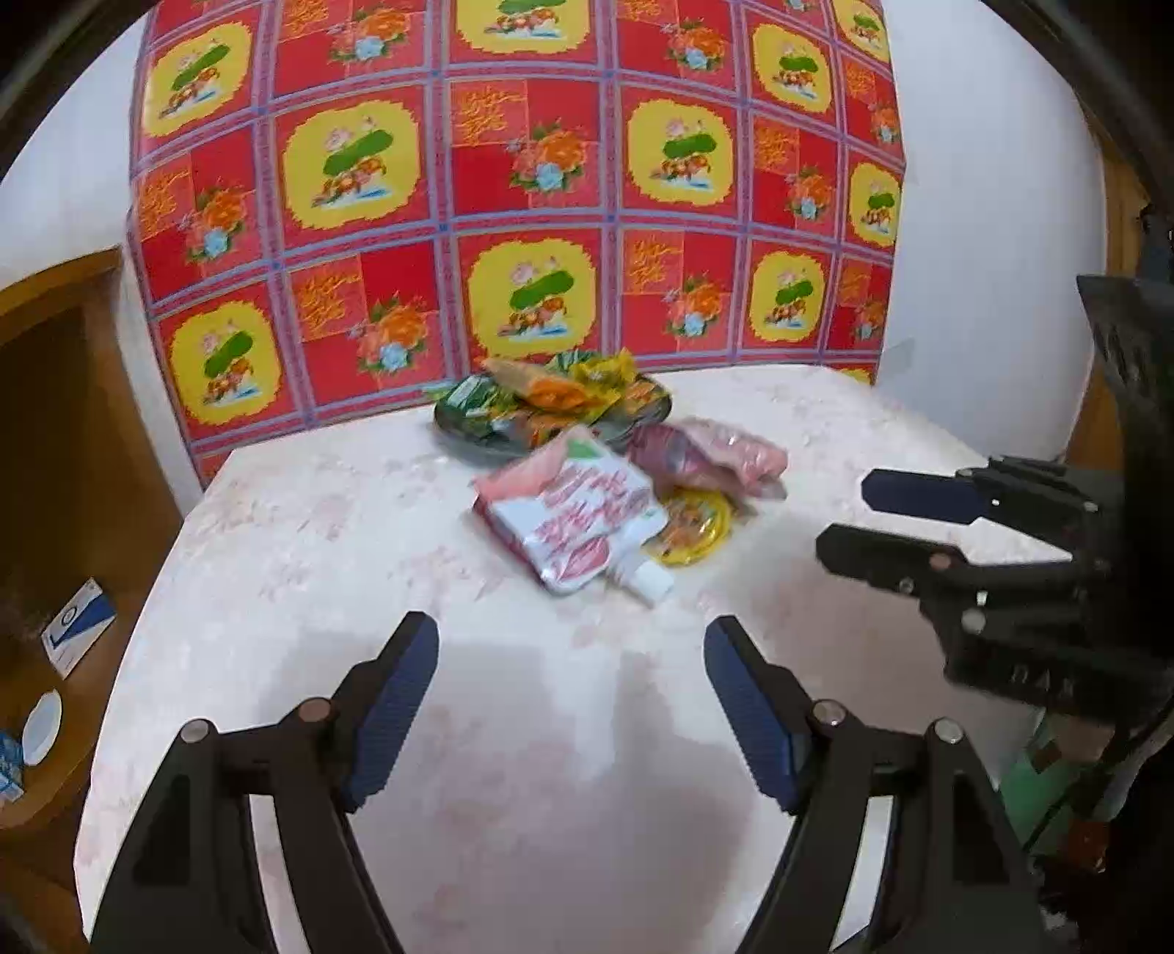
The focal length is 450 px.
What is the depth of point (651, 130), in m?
0.297
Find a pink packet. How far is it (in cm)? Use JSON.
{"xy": [705, 450], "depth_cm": 19.3}
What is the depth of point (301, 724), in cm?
6.6
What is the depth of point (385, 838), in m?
0.102
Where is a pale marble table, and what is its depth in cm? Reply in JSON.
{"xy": [293, 551], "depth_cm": 21.6}
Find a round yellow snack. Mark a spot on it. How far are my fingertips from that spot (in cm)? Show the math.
Where the fingertips would meet: at (567, 616), depth ≈ 13.1 cm
Round yellow snack: at (694, 529), depth ≈ 20.2 cm
Forward = object depth - fingertip depth = 20.2 - 13.1 = 7.1 cm
Right of the fingertips ≈ 5.9 cm
Down from the fingertips ≈ -2.1 cm
Straight-line distance = sqrt(forward^2 + right^2 + down^2) = sqrt(7.1^2 + 5.9^2 + (-2.1)^2) = 9.5 cm
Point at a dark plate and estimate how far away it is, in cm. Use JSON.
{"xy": [463, 439], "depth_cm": 28.5}
